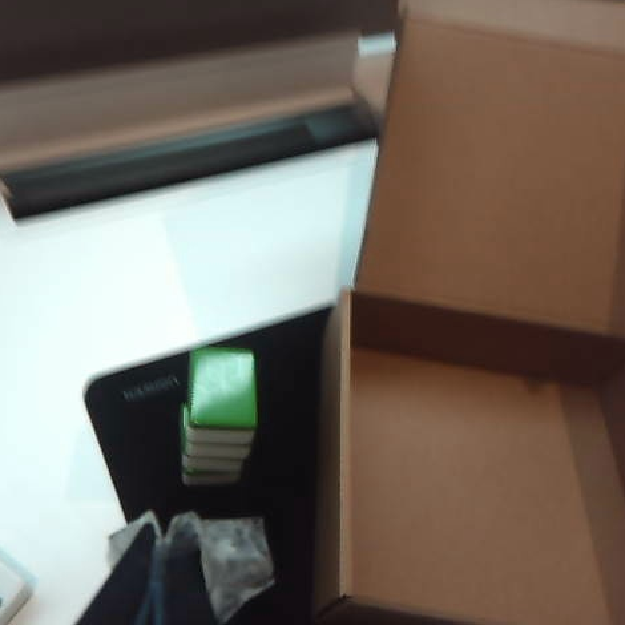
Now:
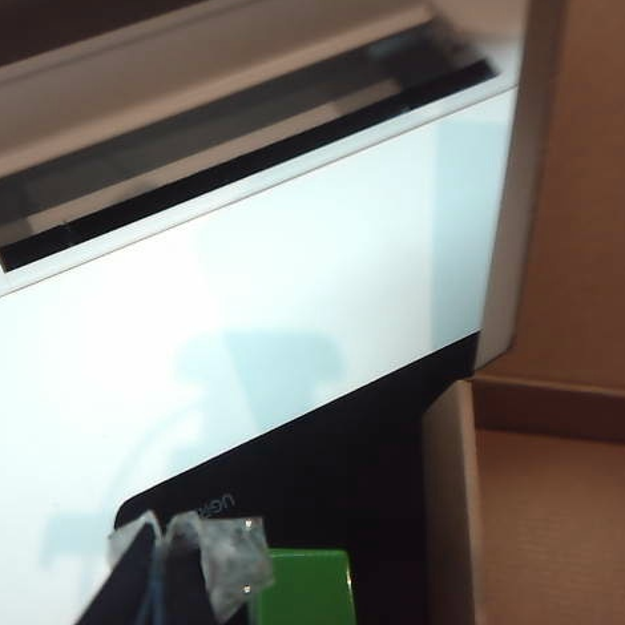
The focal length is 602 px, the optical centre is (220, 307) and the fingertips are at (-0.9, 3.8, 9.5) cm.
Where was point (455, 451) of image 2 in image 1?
[337, 338]
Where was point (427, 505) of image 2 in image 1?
[319, 394]
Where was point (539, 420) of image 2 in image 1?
[402, 337]
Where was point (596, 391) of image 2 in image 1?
[437, 301]
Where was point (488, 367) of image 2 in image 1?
[360, 275]
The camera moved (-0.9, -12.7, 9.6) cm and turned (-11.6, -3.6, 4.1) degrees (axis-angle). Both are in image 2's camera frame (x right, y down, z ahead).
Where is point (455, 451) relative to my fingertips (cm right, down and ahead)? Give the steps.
In image 1: (337, 338)
Lens distortion: small
Without the rotation = (337, 338) rotated by (11.6, 3.6, -4.1) degrees = (376, 205)
Disparity in y = 205 - 451 = -246 px
Pixels from centre = 205 - 307 = -102 px
Depth = (focal length · move down - pixels from centre · move ahead) / disparity = (602 · (-12.7) - (-102) · 9.6) / (-246) = (-7645.4 - (-979.2)) / (-246) = -6666.2 / (-246) = 27.1 cm
Right of the camera = (x - centre x) · depth / focal length = (455 - 220) · 27.1 / 602 = 10.6 cm
Down from the camera = (y - centre y) · depth / focal length = (451 - 307) · 27.1 / 602 = 6.5 cm
From the fingertips = (right, down, depth) - fingertips = (10.6, 6.5, 27.1) - (-0.9, 3.8, 9.5) = (11.5, 2.7, 17.6) cm
Is that point where the fingertips would close? no
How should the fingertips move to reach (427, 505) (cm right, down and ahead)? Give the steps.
In image 1: (319, 394)
Lens distortion: small
Without the rotation = (319, 394) rotated by (11.6, 3.6, -4.1) degrees = (359, 263)
Disparity in y = 263 - 505 = -242 px
Pixels from centre = 263 - 307 = -44 px
Depth = (focal length · move down - pixels from centre · move ahead) / disparity = (602 · (-12.7) - (-44) · 9.6) / (-242) = (-7645.4 - (-422.4)) / (-242) = -7223 / (-242) = 29.8 cm
Right of the camera = (x - centre x) · depth / focal length = (427 - 220) · 29.8 / 602 = 10.2 cm
Down from the camera = (y - centre y) · depth / focal length = (505 - 307) · 29.8 / 602 = 9.8 cm
From the fingertips = (right, down, depth) - fingertips = (10.2, 9.8, 29.8) - (-0.9, 3.8, 9.5) = (11.1, 6.0, 20.3) cm
Is that point where the fingertips would close? no
